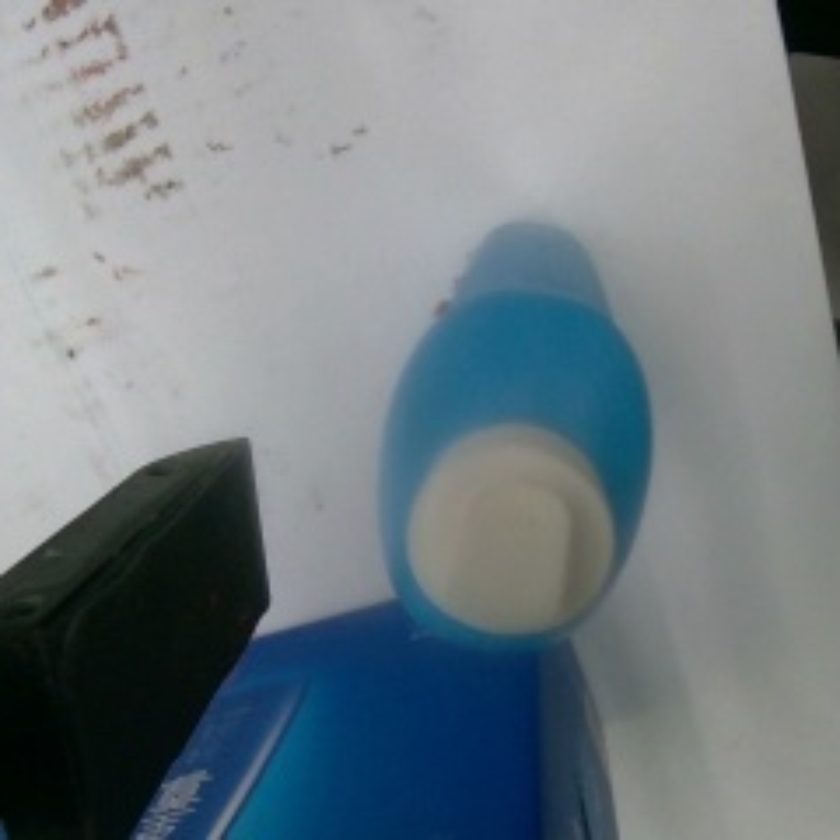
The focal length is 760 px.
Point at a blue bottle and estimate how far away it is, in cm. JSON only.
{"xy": [519, 414], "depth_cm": 12.3}
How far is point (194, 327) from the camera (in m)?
0.301
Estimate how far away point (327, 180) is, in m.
0.286
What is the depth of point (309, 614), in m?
0.340
